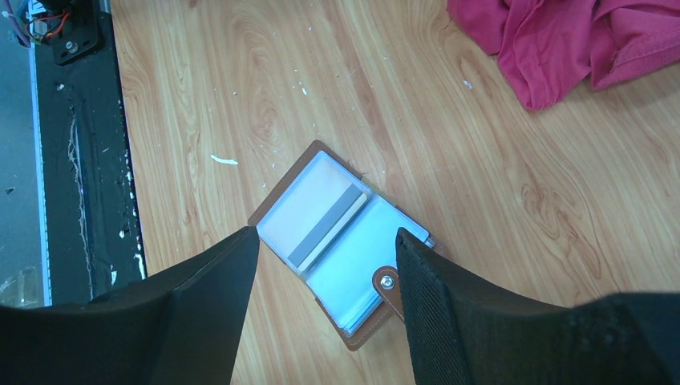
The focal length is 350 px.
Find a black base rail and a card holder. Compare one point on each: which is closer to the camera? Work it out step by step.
Black base rail: pixel (72, 160), depth ≈ 39.6 cm
Card holder: pixel (337, 241), depth ≈ 29.1 cm
Compare the depths: 29.1 < 39.6
Closer to the camera: card holder
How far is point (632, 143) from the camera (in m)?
0.257
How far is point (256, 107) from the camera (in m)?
0.352
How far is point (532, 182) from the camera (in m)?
0.270
